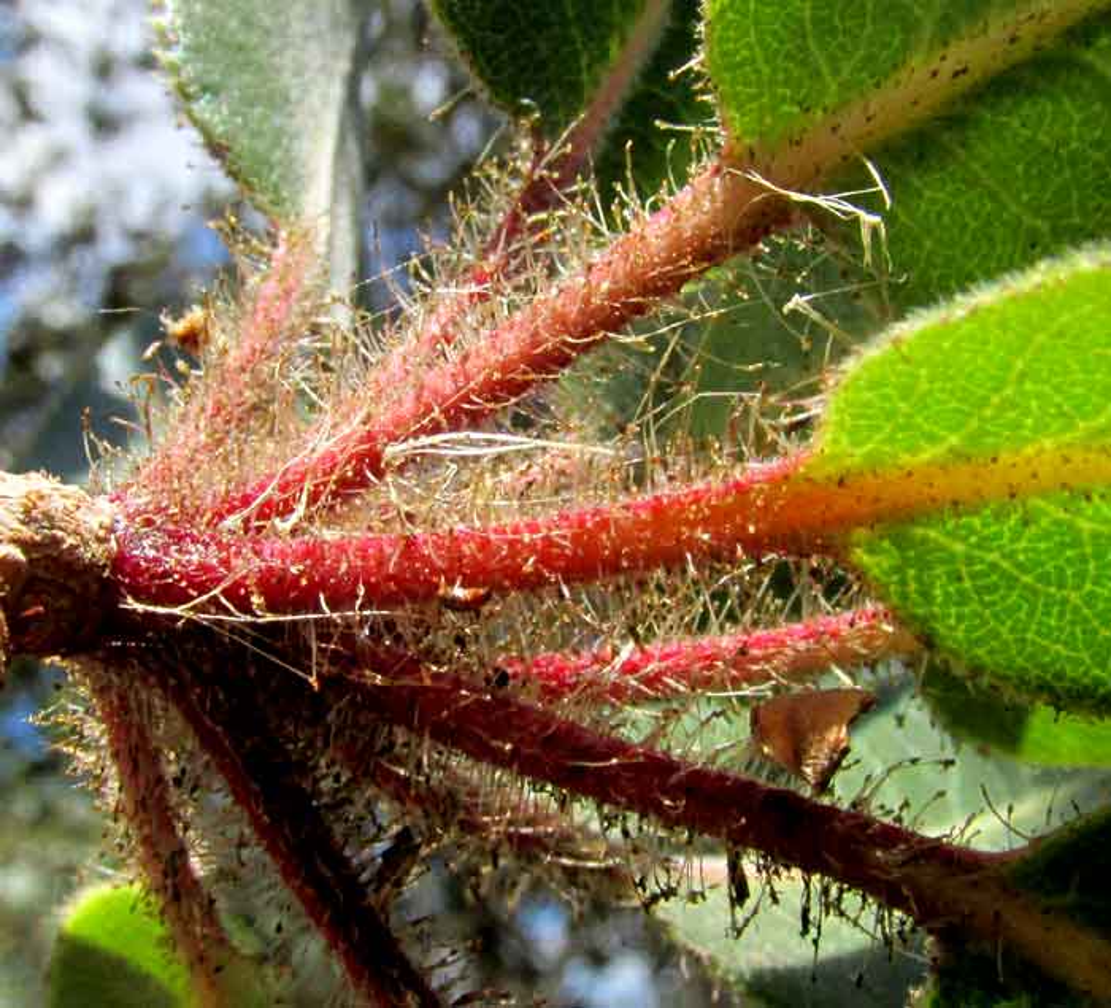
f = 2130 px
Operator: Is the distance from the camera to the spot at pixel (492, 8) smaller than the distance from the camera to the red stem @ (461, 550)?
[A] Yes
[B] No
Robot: B
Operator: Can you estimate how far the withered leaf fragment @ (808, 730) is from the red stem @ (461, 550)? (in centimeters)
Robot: 1.2 cm
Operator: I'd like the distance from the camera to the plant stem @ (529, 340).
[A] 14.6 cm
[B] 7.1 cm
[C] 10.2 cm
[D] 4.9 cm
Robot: B
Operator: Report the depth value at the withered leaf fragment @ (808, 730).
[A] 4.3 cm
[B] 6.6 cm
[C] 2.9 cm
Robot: B
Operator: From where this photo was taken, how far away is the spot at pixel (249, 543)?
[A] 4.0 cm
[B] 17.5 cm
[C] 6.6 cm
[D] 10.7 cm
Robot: C
